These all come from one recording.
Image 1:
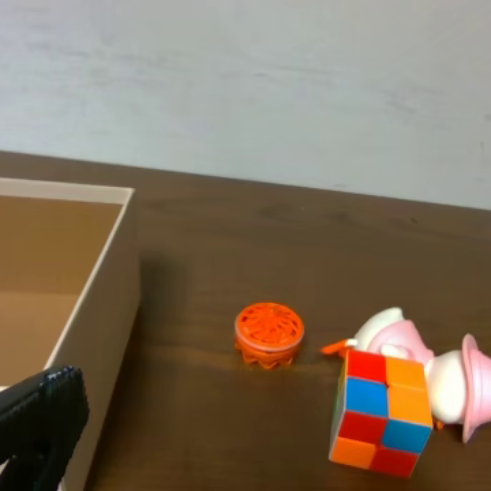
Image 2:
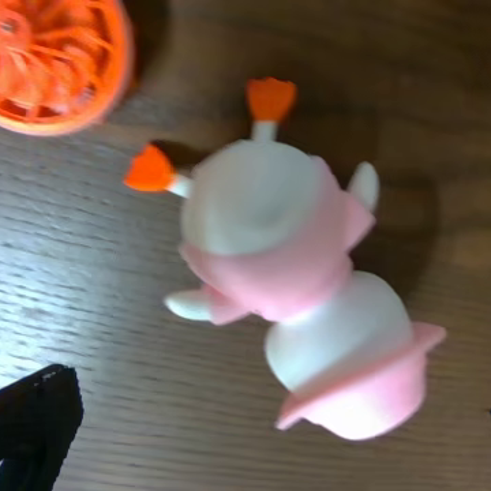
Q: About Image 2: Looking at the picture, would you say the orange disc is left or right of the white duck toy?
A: left
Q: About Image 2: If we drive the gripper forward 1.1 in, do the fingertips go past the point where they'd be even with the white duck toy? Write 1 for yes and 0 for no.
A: 0
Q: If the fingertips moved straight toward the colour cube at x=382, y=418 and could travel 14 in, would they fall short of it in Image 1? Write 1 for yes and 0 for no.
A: 0
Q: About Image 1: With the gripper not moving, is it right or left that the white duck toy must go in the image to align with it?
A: left
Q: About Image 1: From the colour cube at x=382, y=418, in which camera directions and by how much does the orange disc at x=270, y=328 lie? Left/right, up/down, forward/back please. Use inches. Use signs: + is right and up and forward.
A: -2.5, 1.3, 3.5
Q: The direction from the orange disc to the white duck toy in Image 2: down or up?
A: down
